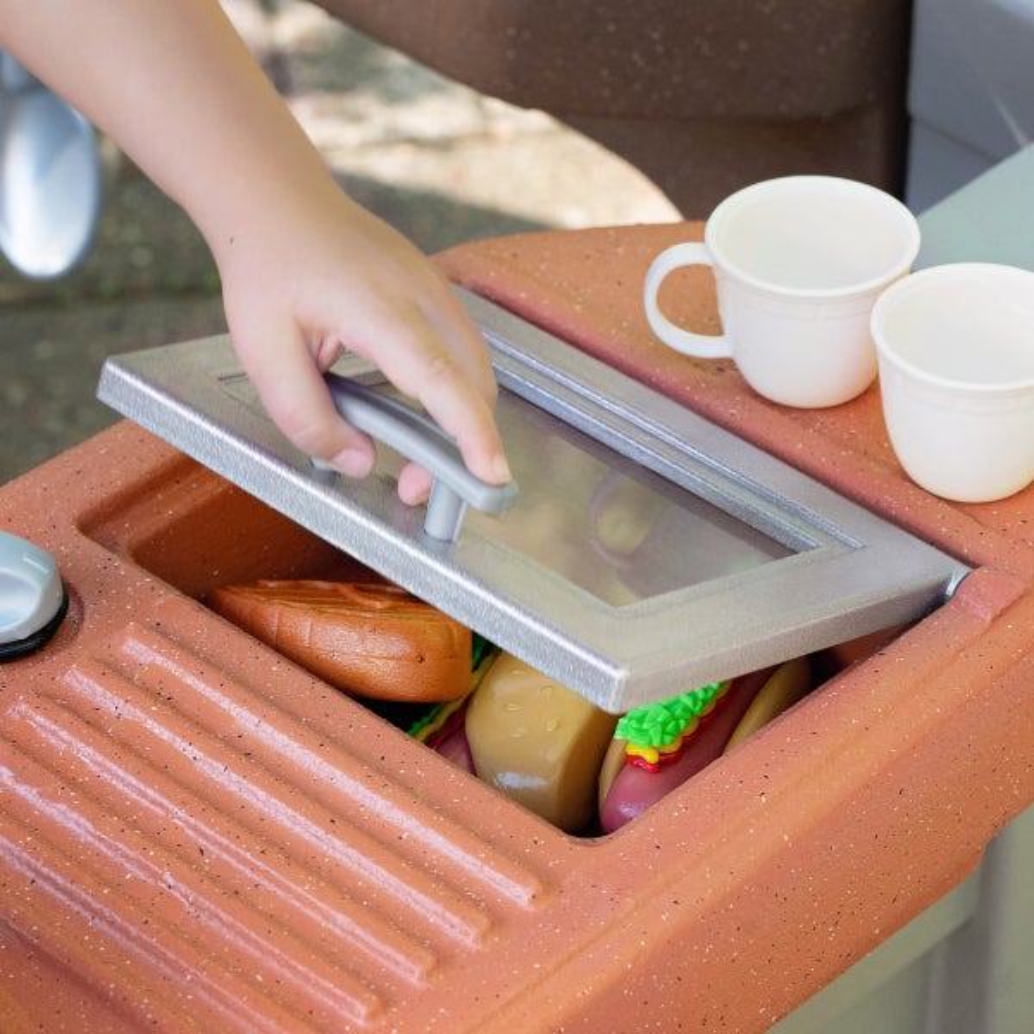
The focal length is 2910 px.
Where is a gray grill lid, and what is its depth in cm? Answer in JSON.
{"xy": [581, 519], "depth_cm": 87.6}
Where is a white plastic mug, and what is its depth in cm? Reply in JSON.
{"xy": [795, 283], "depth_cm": 96.4}
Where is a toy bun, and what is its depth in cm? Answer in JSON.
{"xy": [355, 636], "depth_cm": 88.4}
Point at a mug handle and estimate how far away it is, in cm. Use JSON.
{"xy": [664, 321], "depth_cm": 95.7}
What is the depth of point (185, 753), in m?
0.840
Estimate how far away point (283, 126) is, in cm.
84.3
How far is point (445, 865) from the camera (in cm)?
80.9
